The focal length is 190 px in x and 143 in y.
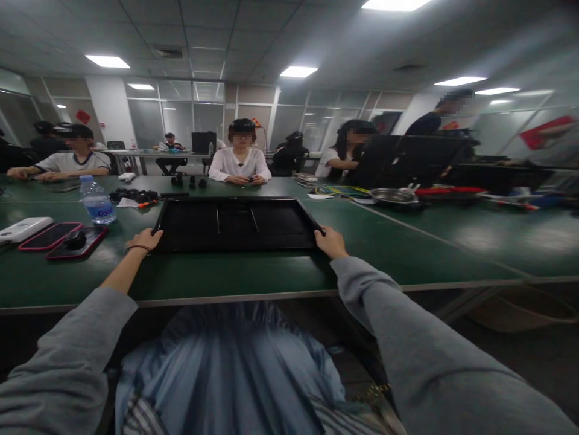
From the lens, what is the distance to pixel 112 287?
0.732 feet

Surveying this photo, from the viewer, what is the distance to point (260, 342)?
17.94 inches

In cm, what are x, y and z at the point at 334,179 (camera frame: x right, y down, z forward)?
(39.6, -48.6, 205.1)

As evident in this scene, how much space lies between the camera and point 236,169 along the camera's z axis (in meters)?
1.496

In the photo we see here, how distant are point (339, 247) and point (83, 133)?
2.133 metres

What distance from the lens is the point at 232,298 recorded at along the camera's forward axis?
1.005 feet

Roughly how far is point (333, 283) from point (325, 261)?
76 millimetres

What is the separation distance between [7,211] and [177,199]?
1009 millimetres

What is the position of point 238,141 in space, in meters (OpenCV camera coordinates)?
(-0.337, -0.697, 1.244)

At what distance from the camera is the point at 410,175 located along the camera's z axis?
1518 millimetres

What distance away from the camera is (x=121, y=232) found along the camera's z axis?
0.442 metres

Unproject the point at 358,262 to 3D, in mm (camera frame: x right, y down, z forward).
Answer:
(127, 117, 440)

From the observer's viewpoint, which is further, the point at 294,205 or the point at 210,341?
the point at 294,205

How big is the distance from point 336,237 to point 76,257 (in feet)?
2.070

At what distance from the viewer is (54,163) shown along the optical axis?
3.440 ft

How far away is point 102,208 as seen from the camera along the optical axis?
17.50 inches

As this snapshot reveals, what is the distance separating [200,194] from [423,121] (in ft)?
9.881

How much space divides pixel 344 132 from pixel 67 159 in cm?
241.9

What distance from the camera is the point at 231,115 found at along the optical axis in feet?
17.047
